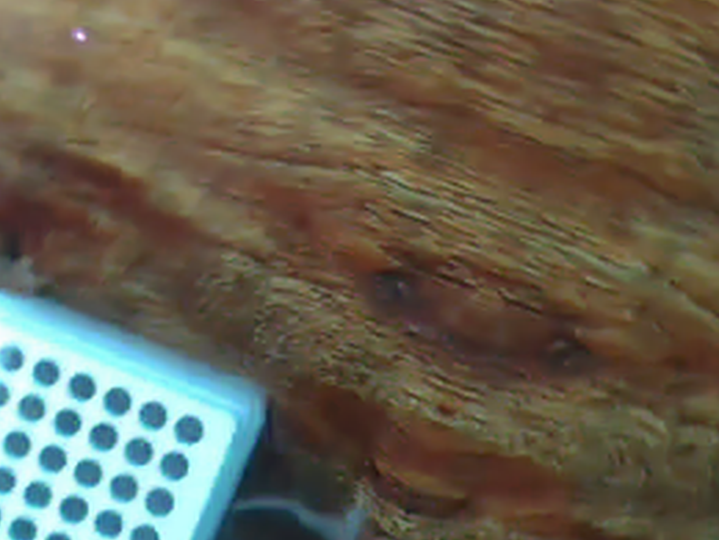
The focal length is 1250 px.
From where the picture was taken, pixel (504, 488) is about 32.7 centimetres away.
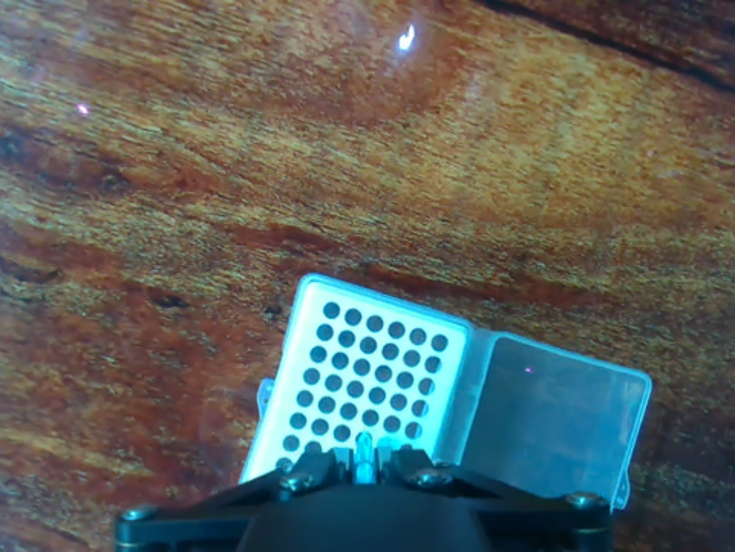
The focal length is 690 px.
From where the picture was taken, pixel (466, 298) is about 37.8 centimetres away.
